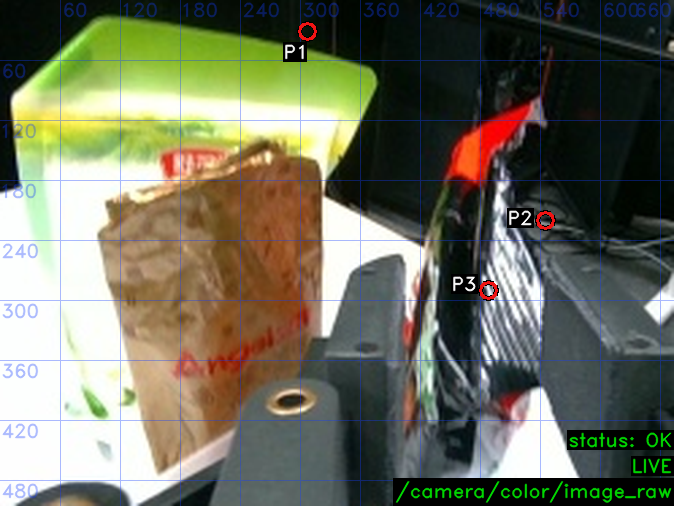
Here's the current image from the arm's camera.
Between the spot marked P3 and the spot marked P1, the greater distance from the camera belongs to the spot marked P1.
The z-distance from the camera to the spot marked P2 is 195.1 cm.
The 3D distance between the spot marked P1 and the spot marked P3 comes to 144.7 cm.
